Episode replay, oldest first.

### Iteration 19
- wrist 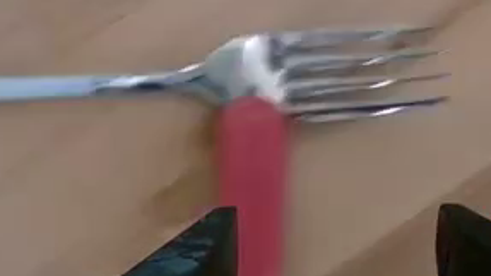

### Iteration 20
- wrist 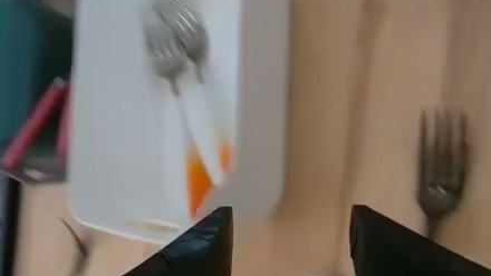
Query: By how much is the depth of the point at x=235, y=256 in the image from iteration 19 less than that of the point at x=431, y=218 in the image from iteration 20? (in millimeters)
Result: 86
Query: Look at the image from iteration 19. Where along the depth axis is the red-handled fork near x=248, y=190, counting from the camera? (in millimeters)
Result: 162
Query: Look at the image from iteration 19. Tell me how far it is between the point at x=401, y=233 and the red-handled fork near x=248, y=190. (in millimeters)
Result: 50
